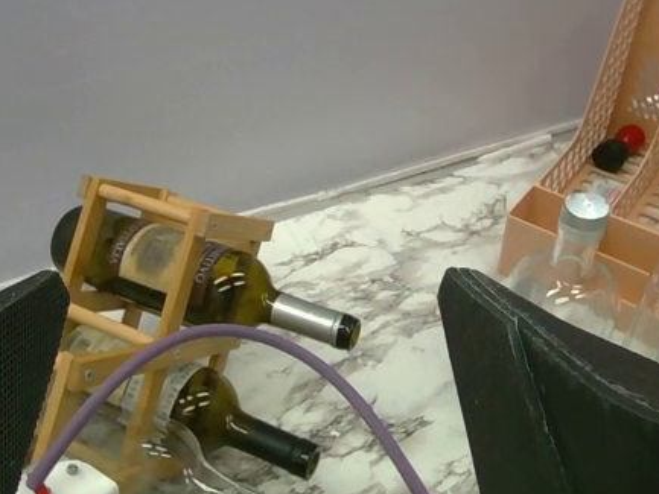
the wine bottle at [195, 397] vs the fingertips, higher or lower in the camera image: lower
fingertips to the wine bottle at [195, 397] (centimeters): 42.2
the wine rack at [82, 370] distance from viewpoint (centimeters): 41.9
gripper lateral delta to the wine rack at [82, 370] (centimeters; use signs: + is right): -12.0
